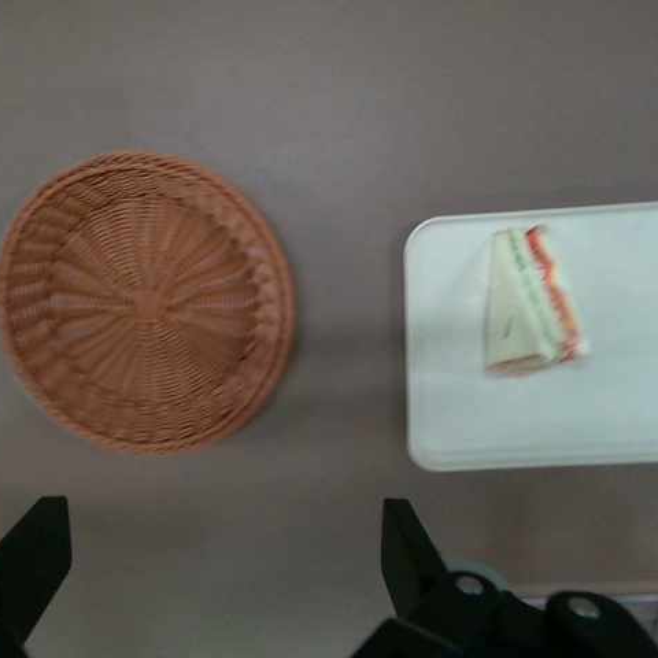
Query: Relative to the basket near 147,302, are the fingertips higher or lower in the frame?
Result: lower
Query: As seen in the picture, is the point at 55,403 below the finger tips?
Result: no
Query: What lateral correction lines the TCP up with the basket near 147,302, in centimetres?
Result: left: 11.2
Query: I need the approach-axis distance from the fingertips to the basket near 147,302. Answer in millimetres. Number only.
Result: 394
